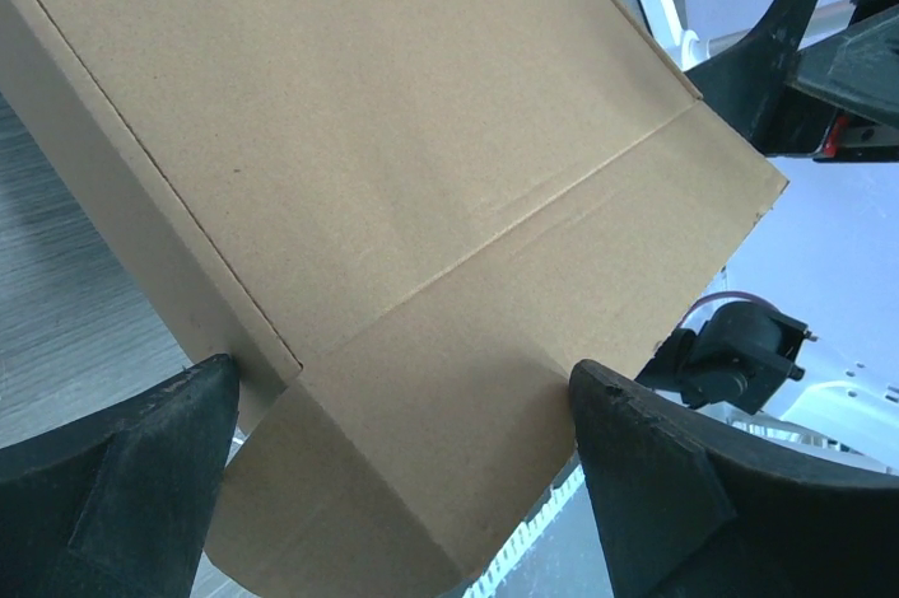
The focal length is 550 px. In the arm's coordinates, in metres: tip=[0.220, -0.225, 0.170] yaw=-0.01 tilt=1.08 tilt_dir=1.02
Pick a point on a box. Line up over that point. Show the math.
Box: at (420, 191)
Going straight down, the gripper lands at: (401, 361)
Error right in the image: about 0.015 m
Error up in the image: about 0.049 m
Image right, in the arm's axes = (cos(yaw), sin(yaw)) = (cos(-0.01), sin(-0.01)) = (1.000, -0.010)
Image up, in the arm's axes = (-sin(yaw), cos(yaw)) = (0.010, 1.000)
Move = error right * image right + error up * image up = 0.015 * (1.000, -0.010) + 0.049 * (0.010, 1.000) = (0.015, 0.049) m
Goal = tip + move = (0.220, -0.225) + (0.015, 0.049) = (0.235, -0.176) m
Length of the move = sqrt(0.015^2 + 0.049^2) = 0.051 m
Lined up before the move (within 0.02 m)? 0.051 >= 0.02, so no
